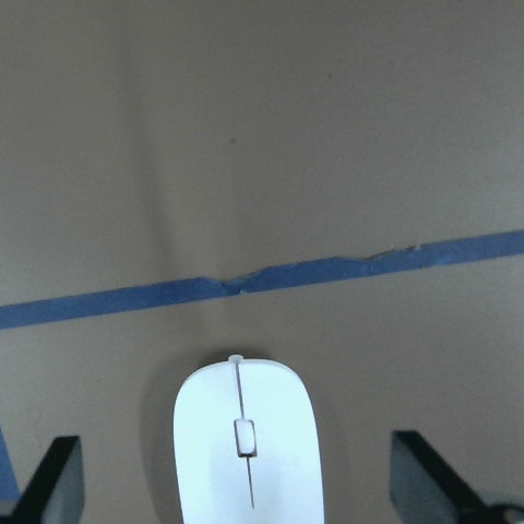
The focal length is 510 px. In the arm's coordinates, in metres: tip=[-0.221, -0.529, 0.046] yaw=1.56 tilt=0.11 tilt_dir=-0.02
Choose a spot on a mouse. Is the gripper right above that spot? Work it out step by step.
Mouse: at (248, 460)
Where the gripper would land: (226, 389)
Error right in the image ≈ 0.008 m
Error up in the image ≈ -0.028 m
Image right, in the arm's axes = (cos(yaw), sin(yaw)) = (cos(1.56), sin(1.56)) = (0.011, 1.000)
Image up, in the arm's axes = (-sin(yaw), cos(yaw)) = (-1.000, 0.011)
Move = error right × image right + error up × image up = 0.008 × (0.011, 1.000) + (-0.028) × (-1.000, 0.011) = (0.028, 0.008) m
New position = tip + move = (-0.221, -0.529) + (0.028, 0.008) = (-0.193, -0.521) m
Length of the move = √(0.028² + 0.008²) = 0.029 m
Lined up (within 0.02 m)? 0.029 ≥ 0.02, so no
